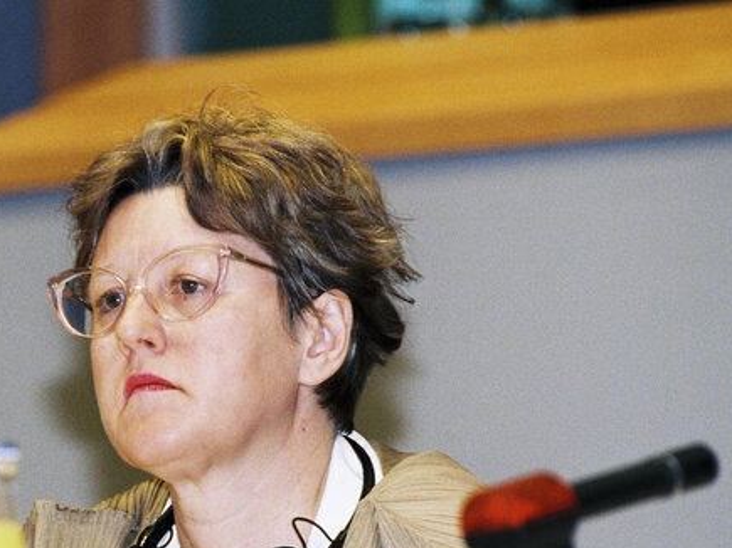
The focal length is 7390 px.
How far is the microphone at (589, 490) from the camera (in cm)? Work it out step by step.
Edges: (460, 516), (719, 466)
Real span parallel to the image plane ≈ 13.3 cm
Span in pixels = √((719 − 460)² + (516 − 466)²) = 264 px
Depth = focal length × real span / span in pixels = 7390 × 13.3 / 264 = 372.3 cm
